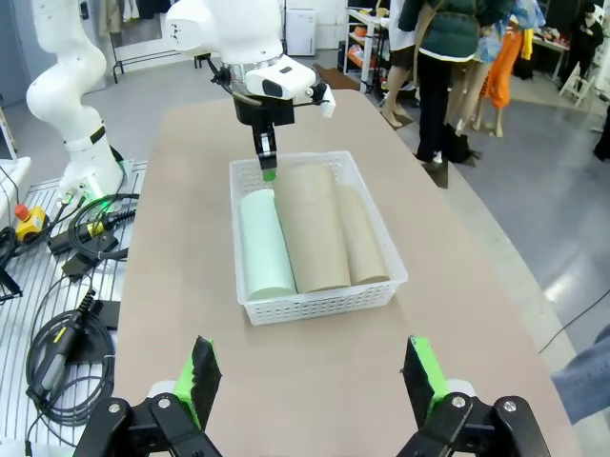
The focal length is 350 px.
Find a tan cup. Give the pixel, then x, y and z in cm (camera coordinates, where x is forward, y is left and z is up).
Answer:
(315,229), at (41.6, -1.0, 1.4)

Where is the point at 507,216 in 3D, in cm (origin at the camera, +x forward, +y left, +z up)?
(190.2, -124.9, 15.7)

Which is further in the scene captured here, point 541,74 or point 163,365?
point 541,74

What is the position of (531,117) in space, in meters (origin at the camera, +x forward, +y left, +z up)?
(2.976, -2.392, 1.323)

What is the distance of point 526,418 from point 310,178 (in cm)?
38.0

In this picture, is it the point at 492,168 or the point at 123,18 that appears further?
the point at 123,18

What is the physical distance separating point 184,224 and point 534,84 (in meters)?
5.246

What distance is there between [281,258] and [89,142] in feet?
2.015

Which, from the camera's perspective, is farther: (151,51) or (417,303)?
(151,51)

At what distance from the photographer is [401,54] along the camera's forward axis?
203.0 centimetres

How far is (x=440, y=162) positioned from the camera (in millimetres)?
2164

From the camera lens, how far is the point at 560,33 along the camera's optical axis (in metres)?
3.577

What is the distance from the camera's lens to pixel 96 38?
2.661m

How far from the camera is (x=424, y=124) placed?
2.007m

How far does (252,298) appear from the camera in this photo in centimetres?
42.4

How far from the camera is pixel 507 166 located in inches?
89.99

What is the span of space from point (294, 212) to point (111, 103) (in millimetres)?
3219

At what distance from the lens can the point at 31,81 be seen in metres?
2.824
